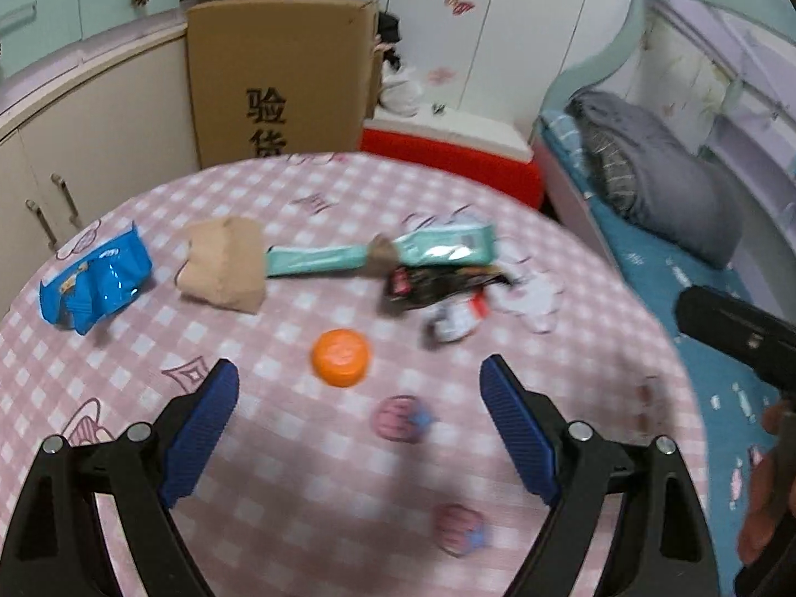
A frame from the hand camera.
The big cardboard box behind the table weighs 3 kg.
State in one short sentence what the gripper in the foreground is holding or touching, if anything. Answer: The gripper isn't holding or touching anything.
camera to the mint green wrapper seen at (447,246) distance pls
Use mm. Answer: 208
Width across the small orange cap seen at (340,357), please. Use mm. Answer: 31
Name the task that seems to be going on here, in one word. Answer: Tidying
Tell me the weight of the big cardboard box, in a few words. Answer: 3 kg
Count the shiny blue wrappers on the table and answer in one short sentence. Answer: There is one shiny blue wrapper on the table.
Could you estimate how far the round table seen at (300,481) is from the camera (mm)? Answer: 133
